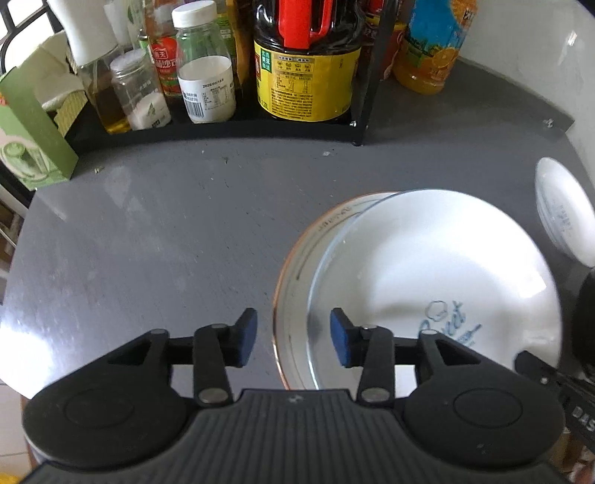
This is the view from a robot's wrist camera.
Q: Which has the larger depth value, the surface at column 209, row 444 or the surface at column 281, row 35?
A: surface at column 281, row 35
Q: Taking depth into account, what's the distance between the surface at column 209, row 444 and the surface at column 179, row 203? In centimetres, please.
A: 22.5
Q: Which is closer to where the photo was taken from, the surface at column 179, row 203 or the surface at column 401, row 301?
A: surface at column 401, row 301
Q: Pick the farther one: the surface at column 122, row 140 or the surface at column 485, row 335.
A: surface at column 122, row 140
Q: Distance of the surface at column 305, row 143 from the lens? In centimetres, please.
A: 26.7
